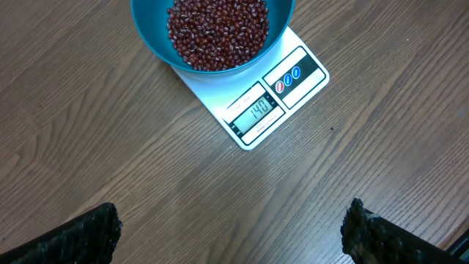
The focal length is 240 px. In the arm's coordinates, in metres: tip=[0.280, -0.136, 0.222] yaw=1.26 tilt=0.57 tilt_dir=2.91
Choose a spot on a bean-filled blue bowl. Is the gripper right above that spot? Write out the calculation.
Bean-filled blue bowl: at (150, 15)
Where the gripper would land: (243, 175)
Gap right in the image: about -0.104 m
Gap up in the image: about 0.184 m
Image right, in the arm's axes = (cos(yaw), sin(yaw)) = (cos(1.26), sin(1.26)) = (0.306, 0.952)
Image up, in the arm's axes = (-sin(yaw), cos(yaw)) = (-0.952, 0.306)
Move = gap right * image right + gap up * image up = -0.104 * (0.306, 0.952) + 0.184 * (-0.952, 0.306) = (-0.207, -0.043) m
New position = tip + move = (0.280, -0.136) + (-0.207, -0.043) = (0.073, -0.179) m
Distance to move = sqrt((-0.207)^2 + (-0.043)^2) = 0.211 m
Lined up (within 0.02 m)? 0.211 >= 0.02, so no
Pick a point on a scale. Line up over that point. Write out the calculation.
Scale: at (251, 96)
Where the gripper would land: (243, 175)
Gap right in the image: about 0.011 m
Gap up in the image: about 0.104 m
Image right, in the arm's axes = (cos(yaw), sin(yaw)) = (cos(1.26), sin(1.26)) = (0.306, 0.952)
Image up, in the arm's axes = (-sin(yaw), cos(yaw)) = (-0.952, 0.306)
Move = gap right * image right + gap up * image up = 0.011 * (0.306, 0.952) + 0.104 * (-0.952, 0.306) = (-0.096, 0.042) m
New position = tip + move = (0.280, -0.136) + (-0.096, 0.042) = (0.184, -0.094) m
Distance to move = sqrt((-0.096)^2 + 0.042^2) = 0.105 m
Already lined up (within 0.02 m)? 0.105 >= 0.02, so no
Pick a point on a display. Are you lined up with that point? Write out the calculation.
Display: at (259, 109)
Where the gripper would land: (243, 175)
Gap right in the image: about 0.021 m
Gap up in the image: about 0.088 m
Image right, in the arm's axes = (cos(yaw), sin(yaw)) = (cos(1.26), sin(1.26)) = (0.306, 0.952)
Image up, in the arm's axes = (-sin(yaw), cos(yaw)) = (-0.952, 0.306)
Move = gap right * image right + gap up * image up = 0.021 * (0.306, 0.952) + 0.088 * (-0.952, 0.306) = (-0.077, 0.047) m
New position = tip + move = (0.280, -0.136) + (-0.077, 0.047) = (0.203, -0.089) m
Distance to move = sqrt((-0.077)^2 + 0.047^2) = 0.090 m
Lined up (within 0.02 m)? 0.090 >= 0.02, so no
